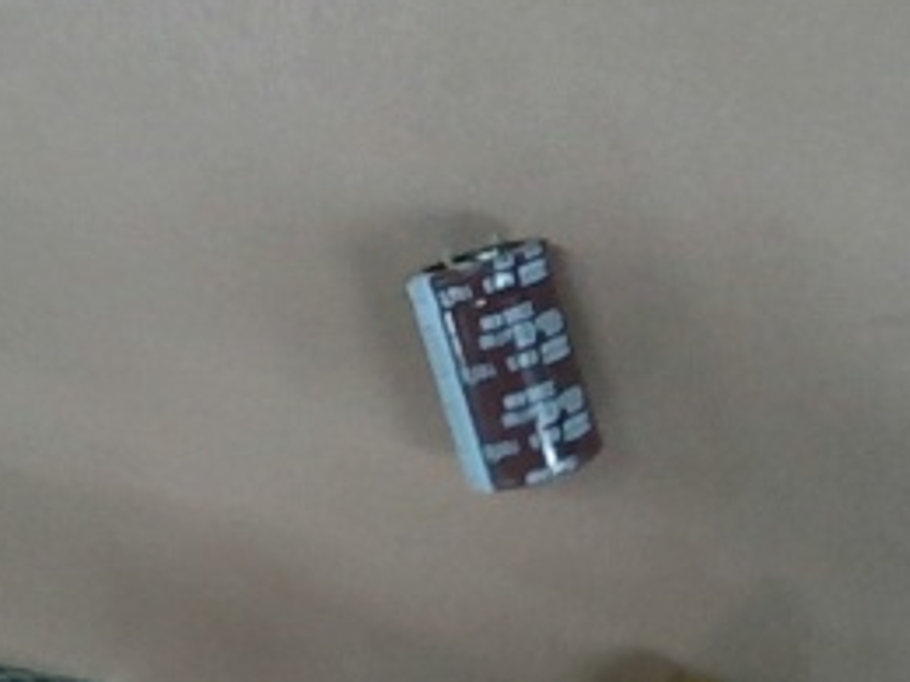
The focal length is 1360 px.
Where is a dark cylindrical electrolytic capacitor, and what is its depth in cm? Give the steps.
Position in the image: (491, 323)
Edge pixels: (474, 254), (541, 479)
Size in pixels = √((541 - 474)² + (479 - 254)²) = 235 px
Real size ≈ 4.7 cm
Distance = focal length × real size / size in pixels = 1360 × 4.7 / 235 = 27.2 cm
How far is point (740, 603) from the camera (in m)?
0.302
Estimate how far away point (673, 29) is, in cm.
28.2
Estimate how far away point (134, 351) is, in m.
0.302
